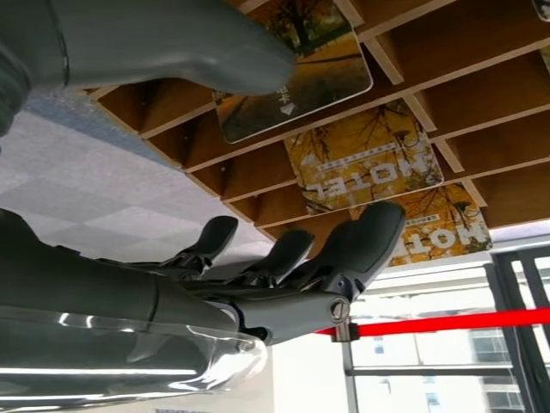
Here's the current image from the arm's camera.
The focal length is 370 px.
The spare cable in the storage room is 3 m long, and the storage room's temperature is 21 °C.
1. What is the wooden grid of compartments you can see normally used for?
It is normally used for holding or sorting items such as cards in separate slots.
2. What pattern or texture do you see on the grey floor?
The floor has a pattern of lighter and darker grey squares.
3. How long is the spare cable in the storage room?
The spare cable in the storage room is 3 m long.
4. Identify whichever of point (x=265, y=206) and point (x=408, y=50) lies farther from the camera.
Point (x=265, y=206)
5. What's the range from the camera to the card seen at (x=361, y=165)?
15.3 centimeters
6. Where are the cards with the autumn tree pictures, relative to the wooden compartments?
On the wooden compartments
